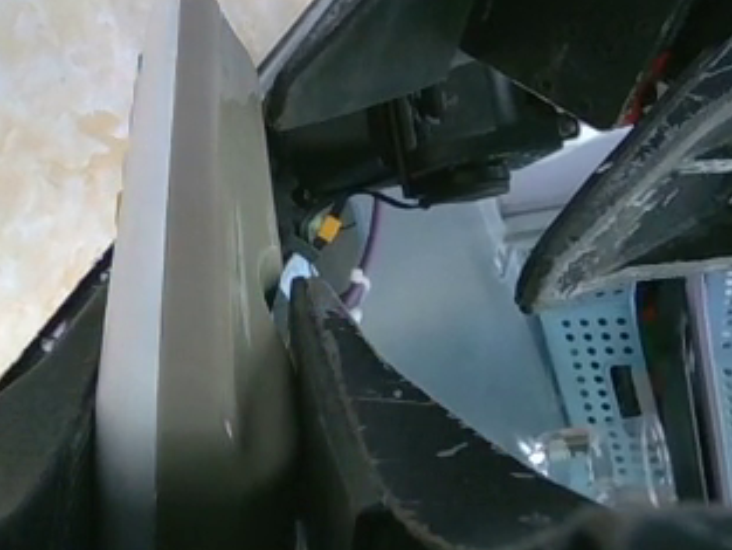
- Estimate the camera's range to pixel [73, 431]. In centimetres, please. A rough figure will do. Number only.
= 9
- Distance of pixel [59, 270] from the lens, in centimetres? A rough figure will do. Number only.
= 40
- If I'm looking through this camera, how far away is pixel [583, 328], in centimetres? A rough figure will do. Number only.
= 93
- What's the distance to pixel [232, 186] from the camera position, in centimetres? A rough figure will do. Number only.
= 14
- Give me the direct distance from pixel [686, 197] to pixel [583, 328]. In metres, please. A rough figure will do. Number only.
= 0.76
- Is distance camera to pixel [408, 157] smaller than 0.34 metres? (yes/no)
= no
